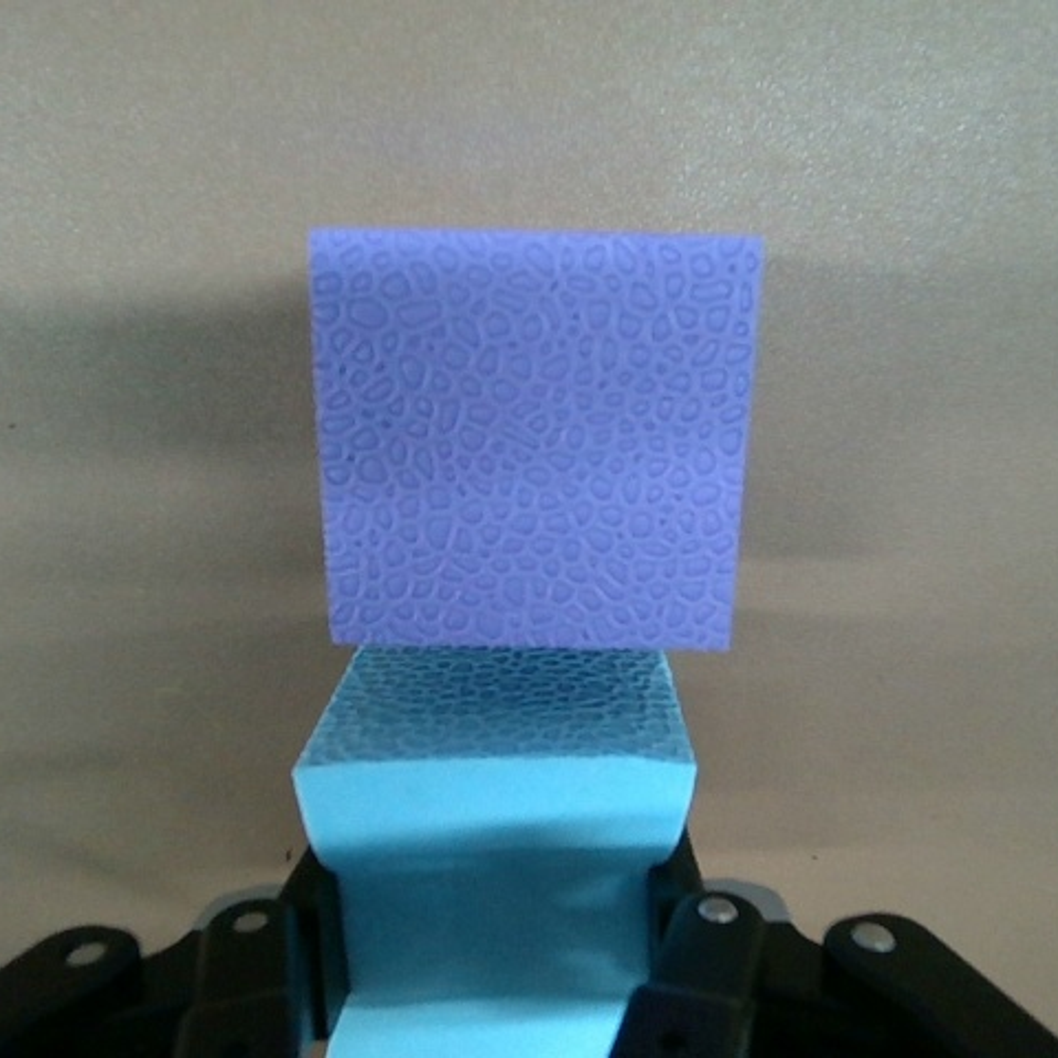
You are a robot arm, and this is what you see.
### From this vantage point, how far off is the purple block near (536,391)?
0.114 metres

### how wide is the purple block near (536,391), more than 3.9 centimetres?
Yes

